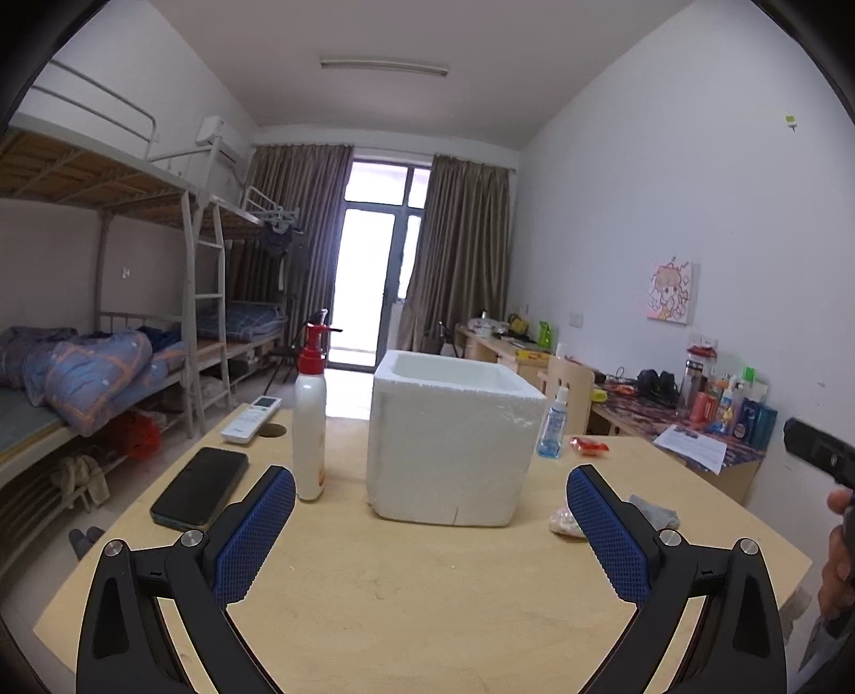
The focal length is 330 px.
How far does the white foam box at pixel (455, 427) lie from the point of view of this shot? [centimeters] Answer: About 31.5cm from the camera.
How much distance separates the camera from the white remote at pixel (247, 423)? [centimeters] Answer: Estimated at 46.1cm.
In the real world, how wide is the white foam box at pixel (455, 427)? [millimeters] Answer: Roughly 168mm.
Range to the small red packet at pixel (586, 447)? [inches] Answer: The small red packet at pixel (586, 447) sits about 22.6in away.
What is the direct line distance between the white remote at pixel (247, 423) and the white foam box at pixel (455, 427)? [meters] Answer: About 0.347m apart.
